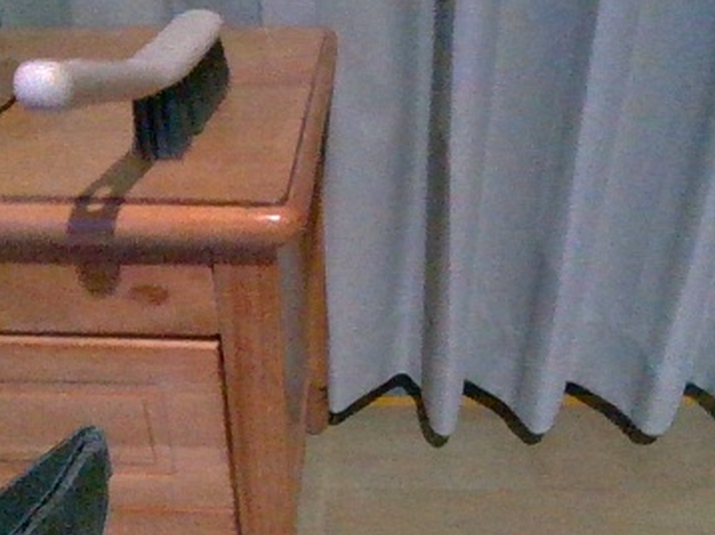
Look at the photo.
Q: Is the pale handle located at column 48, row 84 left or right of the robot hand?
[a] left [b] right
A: [a] left
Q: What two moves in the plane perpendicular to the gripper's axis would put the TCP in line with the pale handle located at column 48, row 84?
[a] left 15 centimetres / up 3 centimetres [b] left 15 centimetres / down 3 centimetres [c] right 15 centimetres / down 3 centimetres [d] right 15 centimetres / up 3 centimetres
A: [b] left 15 centimetres / down 3 centimetres
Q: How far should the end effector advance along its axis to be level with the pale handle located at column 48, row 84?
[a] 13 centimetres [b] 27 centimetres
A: [b] 27 centimetres
